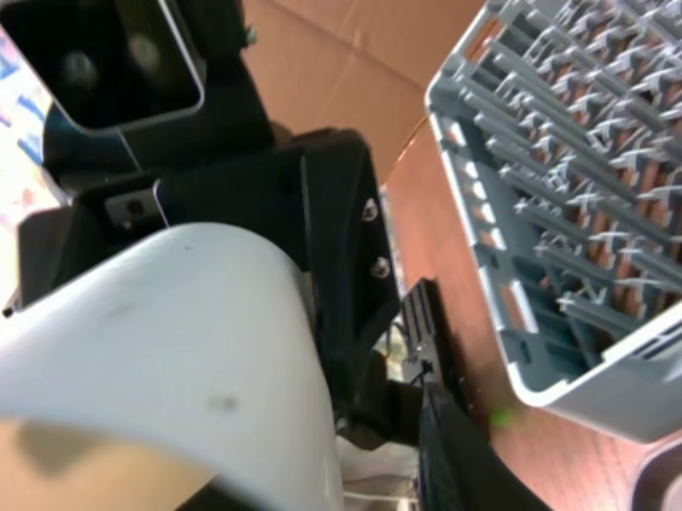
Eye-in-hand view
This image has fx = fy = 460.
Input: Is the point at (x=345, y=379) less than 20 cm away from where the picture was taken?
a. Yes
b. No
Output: a
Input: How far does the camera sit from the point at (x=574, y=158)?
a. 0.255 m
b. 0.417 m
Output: b
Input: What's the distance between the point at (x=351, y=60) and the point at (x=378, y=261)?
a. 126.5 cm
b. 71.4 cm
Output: b
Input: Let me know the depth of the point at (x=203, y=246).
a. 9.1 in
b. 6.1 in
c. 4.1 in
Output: c
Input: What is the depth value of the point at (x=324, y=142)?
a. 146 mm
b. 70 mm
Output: a
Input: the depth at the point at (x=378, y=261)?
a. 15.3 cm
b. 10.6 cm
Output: a
